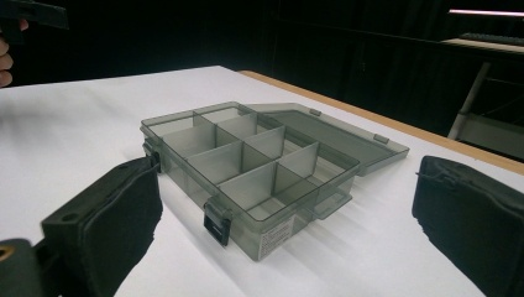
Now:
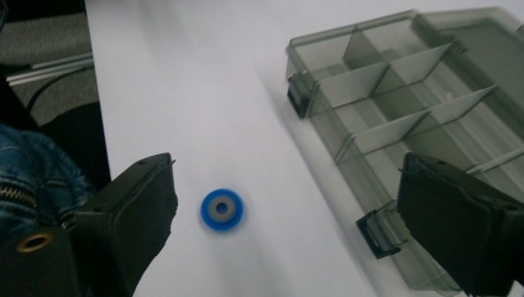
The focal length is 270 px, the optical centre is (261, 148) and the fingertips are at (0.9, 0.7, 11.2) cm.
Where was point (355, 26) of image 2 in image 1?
[193, 111]
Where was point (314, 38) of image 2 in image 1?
[162, 120]
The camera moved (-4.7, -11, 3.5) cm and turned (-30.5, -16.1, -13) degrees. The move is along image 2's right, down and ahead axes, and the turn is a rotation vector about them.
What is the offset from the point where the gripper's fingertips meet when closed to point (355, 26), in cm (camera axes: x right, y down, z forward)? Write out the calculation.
Match in image 1: (193, 111)
Lens distortion: small
Without the rotation = (193, 111) rotated by (30.5, 16.1, 13) degrees = (296, -71)
Parallax in y = -71 − 26 = -97 px
Pixels from centre = -71 − 148 = -219 px
Depth = (focal length × move down − pixels from centre × move ahead) ÷ parallax = (270 × (-11) − (-219) × 3.5) ÷ (-97) = (-2970 − (-766.5)) ÷ (-97) = -2203.5 ÷ (-97) = 22.7 cm
Right of the camera = (x − centre x) × depth ÷ focal length = (355 − 261) × 22.7 ÷ 270 = 7.9 cm
Down from the camera = (y − centre y) × depth ÷ focal length = (26 − 148) × 22.7 ÷ 270 = -10.3 cm
Offset = (right, down, depth) − fingertips = (7.9, -10.3, 22.7) − (0.9, 0.7, 11.2) = (7.0, -11.0, 11.5) cm
Is that point where the fingertips would close? no
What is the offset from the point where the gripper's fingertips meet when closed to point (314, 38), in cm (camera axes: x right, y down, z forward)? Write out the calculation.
Match in image 1: (162, 120)
Lens distortion: small
Without the rotation = (162, 120) rotated by (30.5, 16.1, 13) degrees = (258, -62)
Parallax in y = -62 − 38 = -100 px
Pixels from centre = -62 − 148 = -210 px
Depth = (focal length × move down − pixels from centre × move ahead) ÷ parallax = (270 × (-11) − (-210) × 3.5) ÷ (-100) = (-2970 − (-735)) ÷ (-100) = -2235 ÷ (-100) = 22.4 cm
Right of the camera = (x − centre x) × depth ÷ focal length = (314 − 261) × 22.4 ÷ 270 = 4.4 cm
Down from the camera = (y − centre y) × depth ÷ focal length = (38 − 148) × 22.4 ÷ 270 = -9.1 cm
Offset = (right, down, depth) − fingertips = (4.4, -9.1, 22.4) − (0.9, 0.7, 11.2) = (3.5, -9.8, 11.2) cm
Is that point where the fingertips would close? no
